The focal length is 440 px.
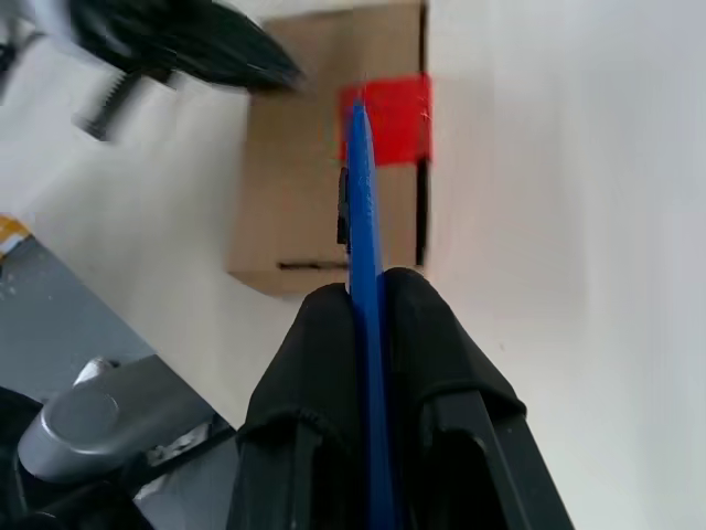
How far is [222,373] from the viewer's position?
0.260 meters

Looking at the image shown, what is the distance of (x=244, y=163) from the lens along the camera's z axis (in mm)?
217

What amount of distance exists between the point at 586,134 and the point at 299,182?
161 mm

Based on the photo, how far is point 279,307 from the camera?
0.853ft

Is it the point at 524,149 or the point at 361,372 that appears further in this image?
the point at 524,149

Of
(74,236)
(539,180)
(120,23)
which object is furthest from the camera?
(74,236)

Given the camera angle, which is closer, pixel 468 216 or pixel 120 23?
pixel 120 23

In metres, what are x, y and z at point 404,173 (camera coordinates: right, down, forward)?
(0.027, -0.037, 0.190)

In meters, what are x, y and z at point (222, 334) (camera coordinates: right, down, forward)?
(-0.073, 0.046, 0.267)

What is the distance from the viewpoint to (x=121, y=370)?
454 mm

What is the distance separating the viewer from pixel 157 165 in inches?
12.47

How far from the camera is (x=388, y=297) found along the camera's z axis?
8.0cm

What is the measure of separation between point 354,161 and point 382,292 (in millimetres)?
36

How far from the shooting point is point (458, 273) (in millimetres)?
235

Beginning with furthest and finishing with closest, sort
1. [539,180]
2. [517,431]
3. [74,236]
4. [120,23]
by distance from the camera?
[74,236] > [539,180] > [120,23] > [517,431]

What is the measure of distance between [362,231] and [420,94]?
0.135 metres

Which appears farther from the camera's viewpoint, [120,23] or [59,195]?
[59,195]

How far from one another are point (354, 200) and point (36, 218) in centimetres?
34.5

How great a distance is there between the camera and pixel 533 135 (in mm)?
245

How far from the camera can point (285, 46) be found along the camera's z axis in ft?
0.747

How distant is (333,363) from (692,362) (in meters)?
0.212

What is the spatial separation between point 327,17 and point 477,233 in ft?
0.457

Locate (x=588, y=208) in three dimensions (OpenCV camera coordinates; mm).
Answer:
(130, -27, 227)
